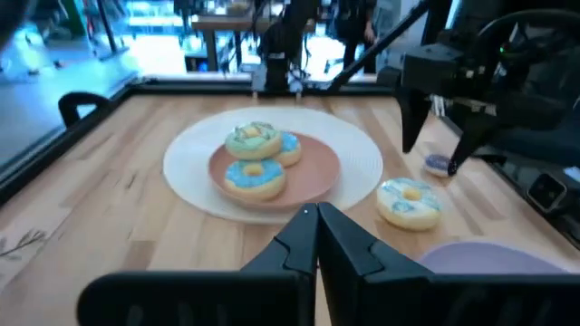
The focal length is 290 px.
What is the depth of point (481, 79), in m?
0.285
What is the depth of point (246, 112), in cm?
65.2
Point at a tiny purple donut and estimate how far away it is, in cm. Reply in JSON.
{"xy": [436, 161], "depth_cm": 47.5}
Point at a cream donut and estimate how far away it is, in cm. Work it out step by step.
Position in the image: (408, 202)
Edges: (377, 204), (439, 204)
Apparent size = 439 − 377 = 62 px
Actual size ≈ 7.6 cm
Depth = focal length × actual size ÷ apparent size = 290 × 7.6 ÷ 62 = 35.5 cm
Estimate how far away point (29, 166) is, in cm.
43.5
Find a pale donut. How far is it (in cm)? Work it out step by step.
Position in the image: (255, 177)
Edges: (225, 180), (285, 180)
Apparent size = 285 − 225 = 60 px
Actual size ≈ 7.9 cm
Depth = focal length × actual size ÷ apparent size = 290 × 7.9 ÷ 60 = 38.2 cm
